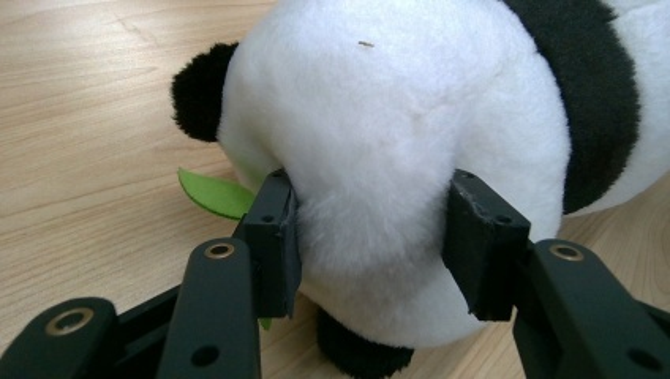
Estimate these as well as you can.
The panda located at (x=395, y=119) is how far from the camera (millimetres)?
Roughly 103 millimetres from the viewpoint.
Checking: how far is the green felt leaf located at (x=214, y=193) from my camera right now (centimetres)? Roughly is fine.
The depth is 14 centimetres.
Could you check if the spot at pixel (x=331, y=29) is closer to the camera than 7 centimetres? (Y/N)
N
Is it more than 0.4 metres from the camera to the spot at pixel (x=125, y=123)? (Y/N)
N
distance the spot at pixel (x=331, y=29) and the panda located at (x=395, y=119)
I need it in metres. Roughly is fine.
That's roughly 0.03 metres.
